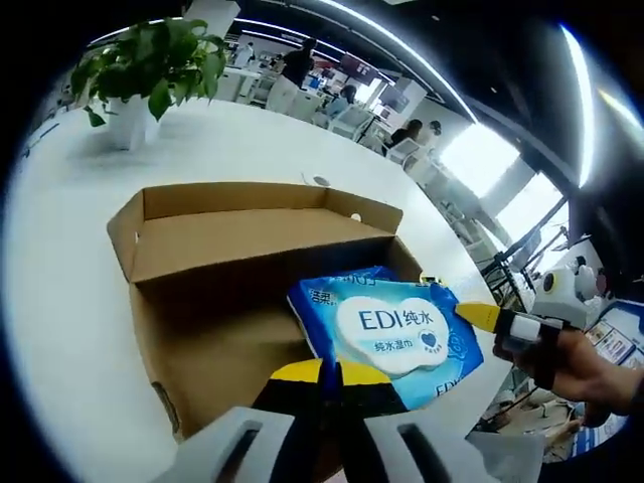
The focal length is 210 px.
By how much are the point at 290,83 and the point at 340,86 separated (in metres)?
0.773

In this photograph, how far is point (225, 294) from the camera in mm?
164

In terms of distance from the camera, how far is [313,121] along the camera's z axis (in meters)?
2.343

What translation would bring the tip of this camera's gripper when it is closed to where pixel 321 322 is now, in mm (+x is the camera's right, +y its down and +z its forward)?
(-4, -13, 3)

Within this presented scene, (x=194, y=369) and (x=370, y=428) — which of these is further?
(x=194, y=369)

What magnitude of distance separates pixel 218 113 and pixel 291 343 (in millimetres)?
733

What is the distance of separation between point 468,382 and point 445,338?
272 millimetres

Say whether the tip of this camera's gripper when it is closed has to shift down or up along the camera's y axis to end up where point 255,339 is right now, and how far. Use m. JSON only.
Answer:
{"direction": "down", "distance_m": 0.026}

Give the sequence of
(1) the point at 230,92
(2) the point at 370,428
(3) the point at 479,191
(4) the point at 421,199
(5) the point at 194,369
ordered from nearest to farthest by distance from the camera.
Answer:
(2) the point at 370,428 < (5) the point at 194,369 < (4) the point at 421,199 < (1) the point at 230,92 < (3) the point at 479,191

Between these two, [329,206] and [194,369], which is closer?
[194,369]

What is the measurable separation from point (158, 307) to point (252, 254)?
8.7cm

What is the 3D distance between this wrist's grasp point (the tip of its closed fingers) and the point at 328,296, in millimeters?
34

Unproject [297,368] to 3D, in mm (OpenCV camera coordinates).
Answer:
(-17, 54, 96)

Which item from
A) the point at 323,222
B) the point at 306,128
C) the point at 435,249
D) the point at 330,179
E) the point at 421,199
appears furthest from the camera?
the point at 421,199

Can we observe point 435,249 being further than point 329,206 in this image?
Yes

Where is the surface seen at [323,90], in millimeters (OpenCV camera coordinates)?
(-176, -3737, 3503)

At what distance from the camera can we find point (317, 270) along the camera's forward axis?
0.730ft

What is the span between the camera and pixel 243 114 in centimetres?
57.3

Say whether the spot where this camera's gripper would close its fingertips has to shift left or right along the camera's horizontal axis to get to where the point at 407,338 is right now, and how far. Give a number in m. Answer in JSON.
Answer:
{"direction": "right", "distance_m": 0.057}

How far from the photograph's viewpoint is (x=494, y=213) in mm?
3219

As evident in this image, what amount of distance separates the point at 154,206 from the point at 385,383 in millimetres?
278

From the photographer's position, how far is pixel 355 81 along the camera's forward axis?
7.266ft

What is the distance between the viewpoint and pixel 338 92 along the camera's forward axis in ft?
6.844

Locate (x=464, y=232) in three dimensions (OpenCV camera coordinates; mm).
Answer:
(1764, -380, 2405)

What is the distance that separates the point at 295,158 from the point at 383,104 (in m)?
3.279

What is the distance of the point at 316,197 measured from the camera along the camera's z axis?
0.351 m

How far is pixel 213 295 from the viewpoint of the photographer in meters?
0.155
